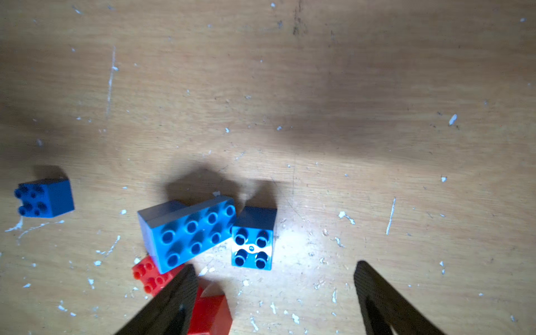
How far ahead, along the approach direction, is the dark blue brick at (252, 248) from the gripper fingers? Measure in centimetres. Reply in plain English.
The fingertips would draw even with the dark blue brick at (252, 248) after a forward move of 3.7 cm.
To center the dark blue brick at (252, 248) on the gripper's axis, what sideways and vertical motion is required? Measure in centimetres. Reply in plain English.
The alignment correction needed for the dark blue brick at (252, 248) in the end effector's frame is 1.5 cm to the left and 2.5 cm down.
